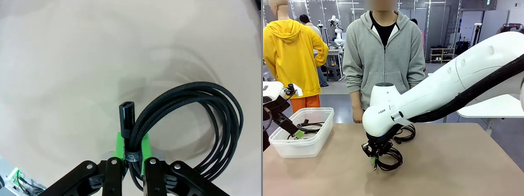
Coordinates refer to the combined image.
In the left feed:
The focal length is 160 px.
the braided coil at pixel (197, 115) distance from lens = 17.0 cm
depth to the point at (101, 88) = 17.4 cm
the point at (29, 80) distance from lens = 18.3 cm
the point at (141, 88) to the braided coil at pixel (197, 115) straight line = 7.3 cm
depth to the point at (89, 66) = 16.7 cm
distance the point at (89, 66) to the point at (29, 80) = 9.5 cm
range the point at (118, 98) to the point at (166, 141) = 7.9 cm
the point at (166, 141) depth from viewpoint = 18.6 cm
